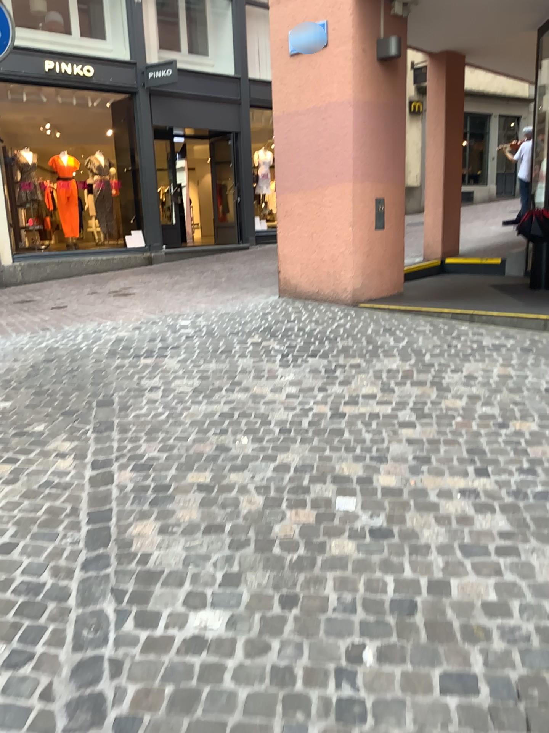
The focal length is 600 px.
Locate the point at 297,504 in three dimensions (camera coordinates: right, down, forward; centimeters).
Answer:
(10, 63, 261)

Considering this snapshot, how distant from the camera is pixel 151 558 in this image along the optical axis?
2326mm

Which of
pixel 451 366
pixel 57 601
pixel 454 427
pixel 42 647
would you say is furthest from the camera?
pixel 451 366

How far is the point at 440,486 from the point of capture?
2662 mm

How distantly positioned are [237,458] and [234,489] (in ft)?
0.96

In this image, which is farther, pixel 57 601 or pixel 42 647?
pixel 57 601

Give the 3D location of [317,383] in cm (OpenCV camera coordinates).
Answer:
(29, 16, 391)

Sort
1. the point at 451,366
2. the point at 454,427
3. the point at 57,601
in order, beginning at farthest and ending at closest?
the point at 451,366
the point at 454,427
the point at 57,601

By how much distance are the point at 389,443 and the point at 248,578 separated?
119cm

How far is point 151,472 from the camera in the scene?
2943 millimetres

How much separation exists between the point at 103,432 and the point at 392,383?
1.79 m

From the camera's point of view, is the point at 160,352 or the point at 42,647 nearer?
the point at 42,647

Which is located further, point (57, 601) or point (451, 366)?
point (451, 366)

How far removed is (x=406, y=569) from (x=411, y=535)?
21 cm

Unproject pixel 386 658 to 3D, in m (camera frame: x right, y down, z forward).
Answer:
(0.33, 0.89, 1.79)

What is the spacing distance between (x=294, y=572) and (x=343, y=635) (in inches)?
13.5

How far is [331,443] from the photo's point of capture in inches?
123

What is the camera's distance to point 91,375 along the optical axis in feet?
14.1

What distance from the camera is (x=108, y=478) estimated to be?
2.90 m

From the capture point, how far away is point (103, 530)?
251 cm

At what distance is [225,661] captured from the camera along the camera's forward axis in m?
1.82

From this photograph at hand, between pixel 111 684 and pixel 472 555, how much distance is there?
1300 millimetres

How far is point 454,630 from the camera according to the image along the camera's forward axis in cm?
188
